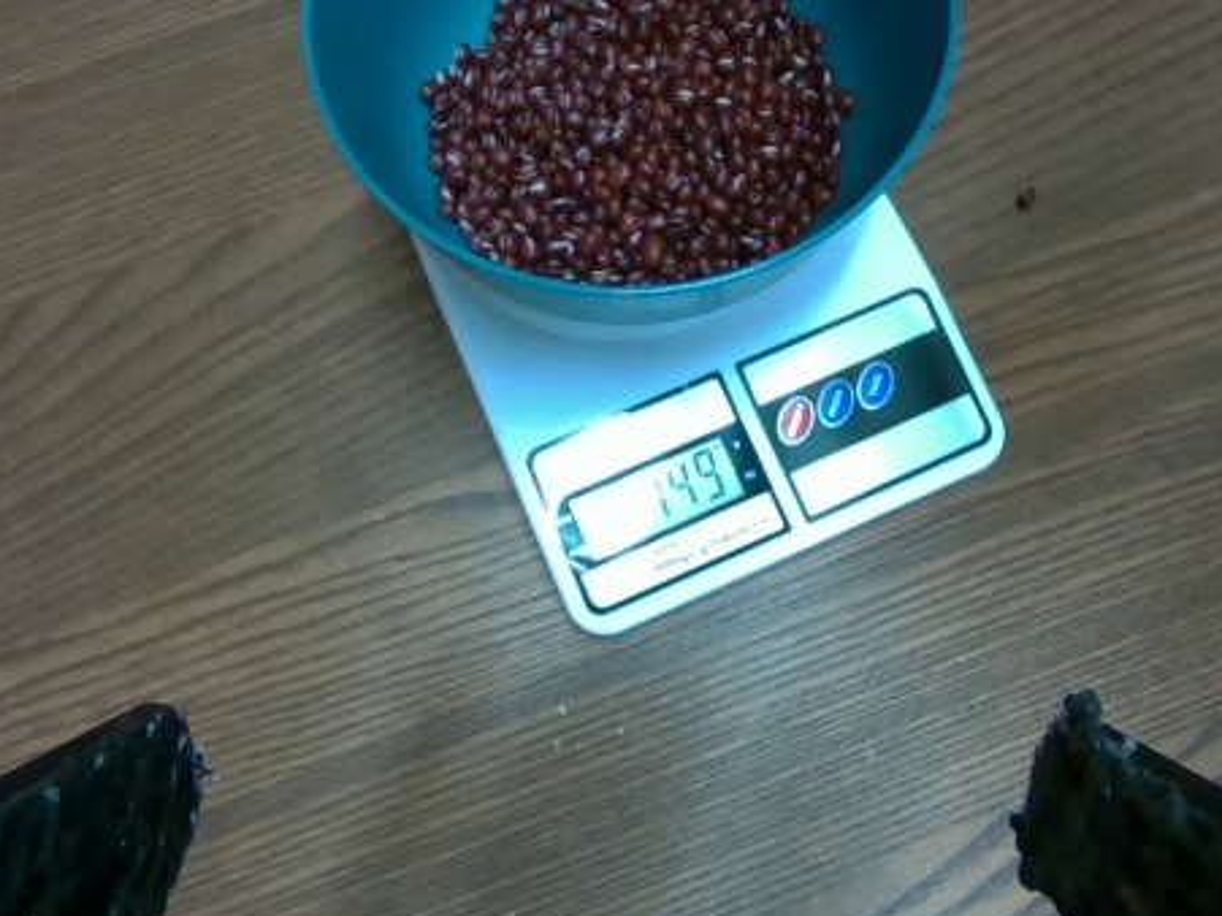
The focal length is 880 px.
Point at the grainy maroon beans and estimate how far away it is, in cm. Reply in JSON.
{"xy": [638, 107], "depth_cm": 26.6}
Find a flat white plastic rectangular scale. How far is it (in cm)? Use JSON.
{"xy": [760, 459], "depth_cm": 28.0}
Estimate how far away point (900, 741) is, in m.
0.276
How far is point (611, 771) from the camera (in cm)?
27.5
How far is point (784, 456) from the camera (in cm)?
28.1
